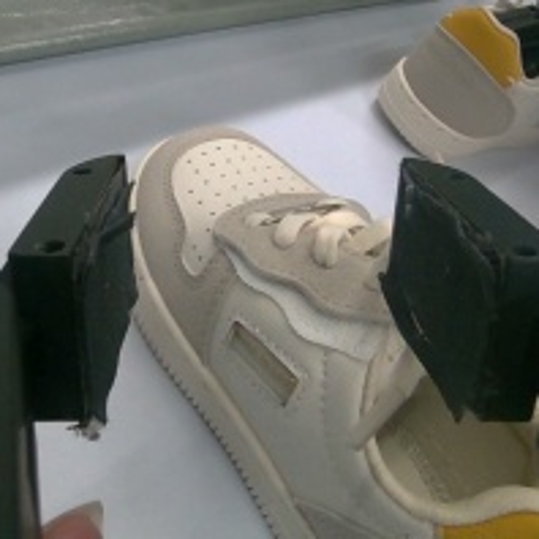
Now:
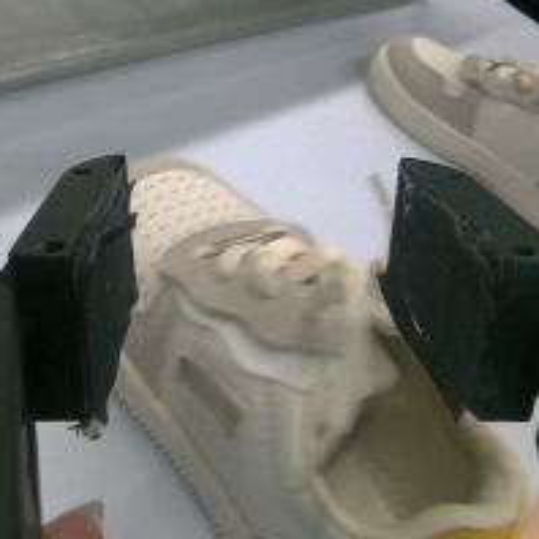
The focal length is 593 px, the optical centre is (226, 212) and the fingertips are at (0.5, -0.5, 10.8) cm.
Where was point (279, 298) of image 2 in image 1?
[340, 267]
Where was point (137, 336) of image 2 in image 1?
[187, 300]
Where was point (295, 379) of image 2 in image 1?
[356, 349]
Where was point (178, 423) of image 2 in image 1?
[225, 391]
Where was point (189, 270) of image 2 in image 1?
[245, 237]
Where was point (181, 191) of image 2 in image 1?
[234, 160]
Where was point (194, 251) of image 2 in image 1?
[250, 219]
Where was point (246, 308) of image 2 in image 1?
[306, 277]
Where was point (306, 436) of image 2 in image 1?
[366, 406]
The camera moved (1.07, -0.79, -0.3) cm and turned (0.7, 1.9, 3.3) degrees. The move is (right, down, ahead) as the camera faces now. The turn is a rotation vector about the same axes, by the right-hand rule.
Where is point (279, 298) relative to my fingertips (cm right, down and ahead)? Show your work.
Same point in image 1: (340, 267)
Lens distortion: small
Without the rotation = (340, 267) rotated by (-0.7, -1.9, -3.3) degrees = (323, 268)
Parallax in x = 323 − 279 = 44 px
Pixels from centre = 323 − 226 = 97 px
Depth = (focal length × move right − pixels from centre × move ahead) ÷ parallax = (593 × 1.07 − 97 × (-0.3)) ÷ 44 = (634.51 − (-29.1)) ÷ 44 = 663.61 ÷ 44 = 15.1 cm
Right of the camera = (x − centre x) × depth ÷ focal length = (279 − 226) × 15.1 ÷ 593 = 1.3 cm
Down from the camera = (y − centre y) × depth ÷ focal length = (298 − 212) × 15.1 ÷ 593 = 2.2 cm
Offset = (right, down, depth) − fingertips = (1.3, 2.2, 15.1) − (0.5, -0.5, 10.8) = (0.8, 2.7, 4.3) cm
Between the fingers? no
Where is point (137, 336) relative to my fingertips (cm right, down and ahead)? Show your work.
Same point in image 1: (187, 300)
Lens distortion: small
Without the rotation = (187, 300) rotated by (-0.7, -1.9, -3.3) degrees = (172, 310)
Parallax in x = 172 − 137 = 35 px
Pixels from centre = 172 − 226 = -54 px
Depth = (focal length × move right − pixels from centre × move ahead) ÷ parallax = (593 × 1.07 − (-54) × (-0.3)) ÷ 35 = (634.51 − 16.2) ÷ 35 = 618.31 ÷ 35 = 17.7 cm
Right of the camera = (x − centre x) × depth ÷ focal length = (137 − 226) × 17.7 ÷ 593 = -2.7 cm
Down from the camera = (y − centre y) × depth ÷ focal length = (336 − 212) × 17.7 ÷ 593 = 3.7 cm
Offset = (right, down, depth) − fingertips = (-2.7, 3.7, 17.7) − (0.5, -0.5, 10.8) = (-3.2, 4.2, 6.9) cm
Between the fingers? no
